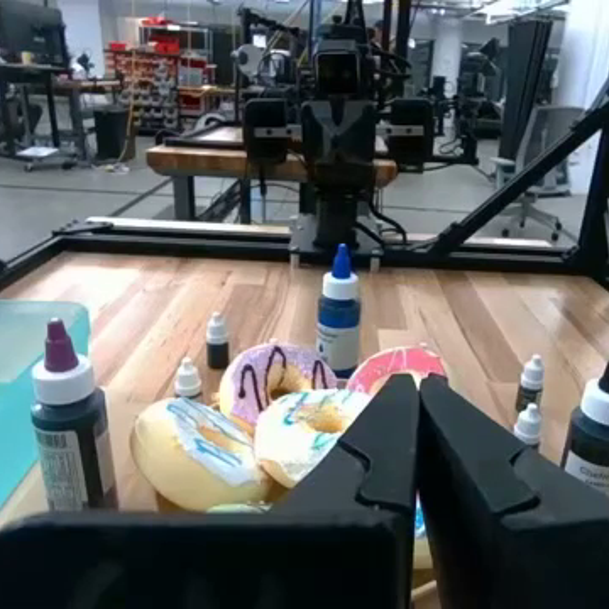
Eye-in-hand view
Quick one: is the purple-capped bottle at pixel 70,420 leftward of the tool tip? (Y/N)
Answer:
Y
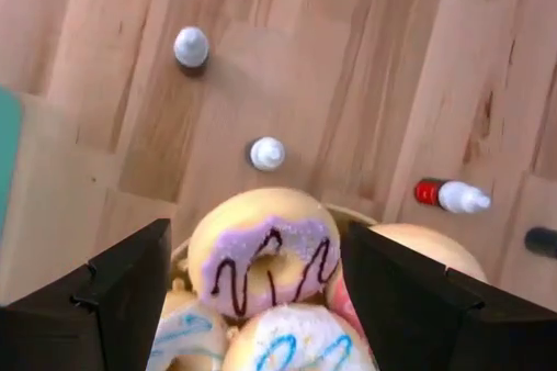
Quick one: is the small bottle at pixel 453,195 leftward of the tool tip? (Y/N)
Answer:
N
